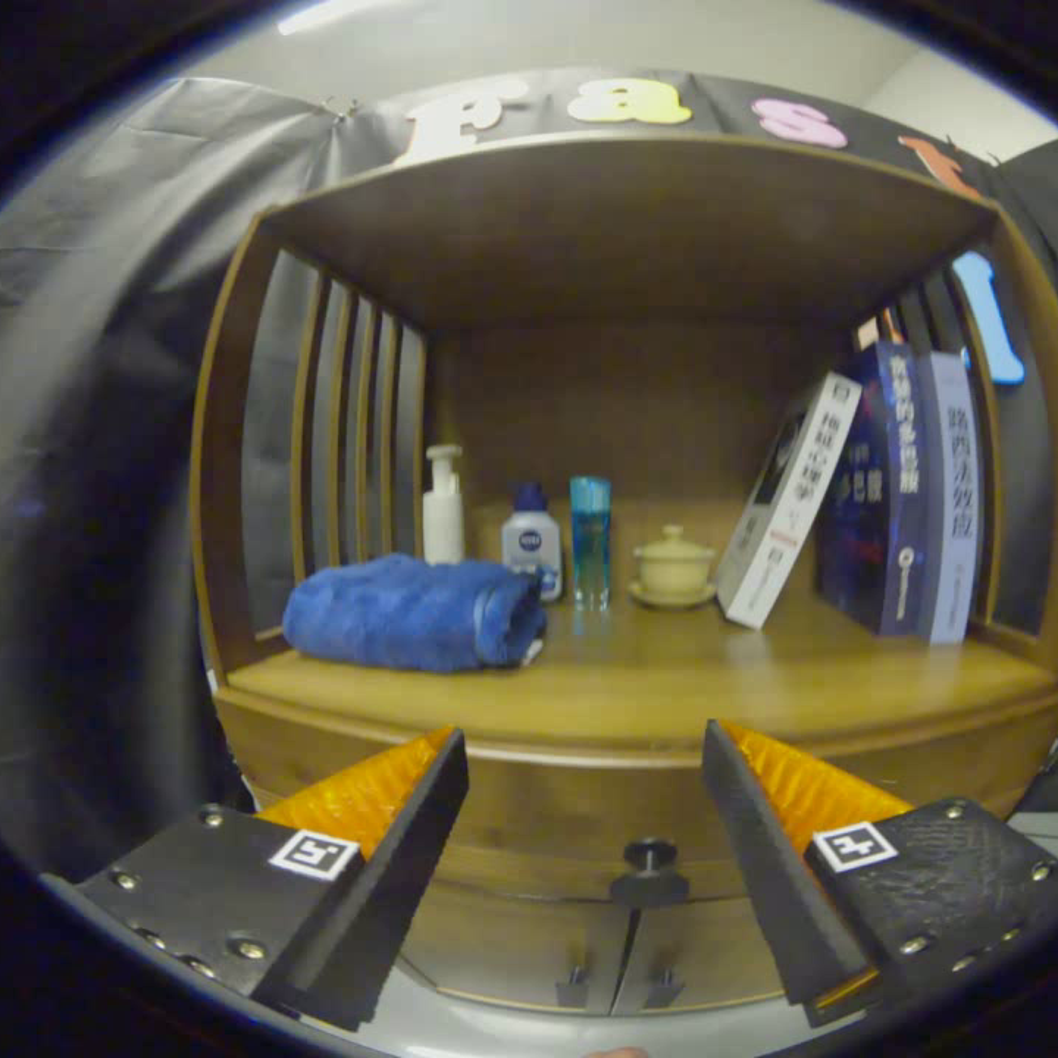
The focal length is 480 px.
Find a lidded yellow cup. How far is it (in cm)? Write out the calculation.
Location: (673, 566)
Edges: (639, 564), (715, 570)
Size in pixels = √((715 − 639)² + (570 − 564)²) = 76 px
Real size ≈ 7.2 cm
Depth = focal length × real size ÷ size in pixels = 480 × 7.2 ÷ 76 = 45.5 cm
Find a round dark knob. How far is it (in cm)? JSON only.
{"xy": [650, 858], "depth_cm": 18.4}
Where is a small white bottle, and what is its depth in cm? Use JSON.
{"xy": [531, 542], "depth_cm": 48.1}
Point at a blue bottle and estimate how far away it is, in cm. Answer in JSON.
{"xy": [589, 542], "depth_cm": 46.5}
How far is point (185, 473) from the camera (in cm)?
50.5
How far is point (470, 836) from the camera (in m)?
0.207
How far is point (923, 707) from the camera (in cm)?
20.0
